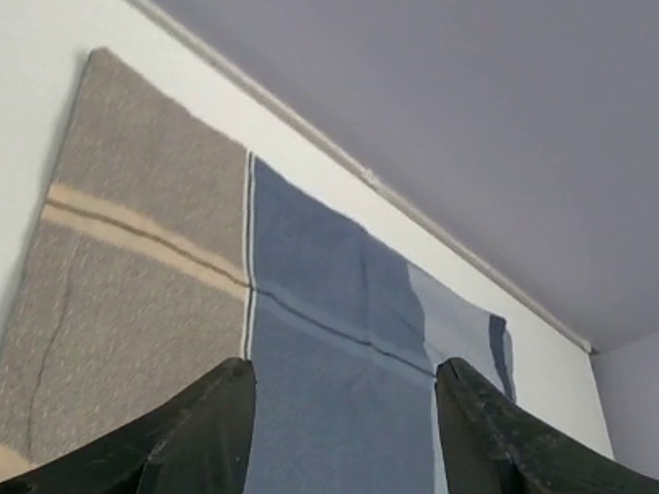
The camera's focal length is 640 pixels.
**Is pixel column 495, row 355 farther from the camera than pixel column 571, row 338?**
No.

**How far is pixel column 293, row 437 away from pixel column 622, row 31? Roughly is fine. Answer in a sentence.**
The segment joining pixel column 293, row 437 and pixel column 622, row 31 has a length of 47 cm.

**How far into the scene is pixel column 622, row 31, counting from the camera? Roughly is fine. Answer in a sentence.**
Pixel column 622, row 31 has a depth from the camera of 59 cm.

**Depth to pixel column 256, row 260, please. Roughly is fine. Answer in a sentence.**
Along the camera's viewing axis, pixel column 256, row 260 is 49 cm out.

